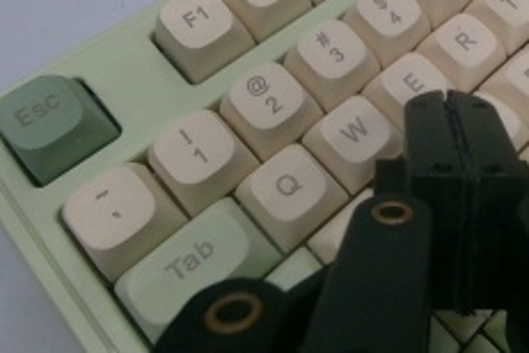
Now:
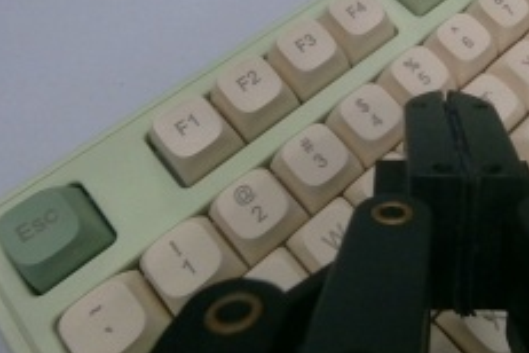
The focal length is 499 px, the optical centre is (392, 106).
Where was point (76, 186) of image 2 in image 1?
[79, 82]
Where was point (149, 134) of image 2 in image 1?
[155, 31]
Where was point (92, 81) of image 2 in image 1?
[91, 1]
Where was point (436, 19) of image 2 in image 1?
out of view
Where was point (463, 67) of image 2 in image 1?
out of view
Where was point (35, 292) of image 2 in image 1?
[36, 183]
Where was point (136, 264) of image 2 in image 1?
[143, 158]
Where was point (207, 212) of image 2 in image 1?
[218, 106]
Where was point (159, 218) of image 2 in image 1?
[166, 114]
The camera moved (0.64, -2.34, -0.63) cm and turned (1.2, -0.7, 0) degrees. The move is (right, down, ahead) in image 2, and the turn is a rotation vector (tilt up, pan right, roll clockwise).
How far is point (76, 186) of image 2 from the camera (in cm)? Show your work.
In image 1: (79, 82)
Lens distortion: small
Corrected for the turn = (79, 82) rotated by (-1.2, 0.7, 0) degrees = (88, 93)
Parallax in y = 93 - 186 = -93 px
Pixels from centre = 93 - 106 = -13 px
Depth = (focal length * move down - pixels from centre * move ahead) / parallax = (499 * (-2.34) - (-13) * (-0.63)) / (-93) = (-1167.66 - 8.19) / (-93) = -1175.85 / (-93) = 12.6 cm
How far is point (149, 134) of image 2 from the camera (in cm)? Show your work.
In image 1: (155, 31)
Lens distortion: small
Corrected for the turn = (155, 31) rotated by (-1.2, 0.7, 0) degrees = (163, 42)
Parallax in y = 42 - 134 = -92 px
Pixels from centre = 42 - 106 = -64 px
Depth = (focal length * move down - pixels from centre * move ahead) / parallax = (499 * (-2.34) - (-64) * (-0.63)) / (-92) = (-1167.66 - 40.32) / (-92) = -1207.98 / (-92) = 13.1 cm
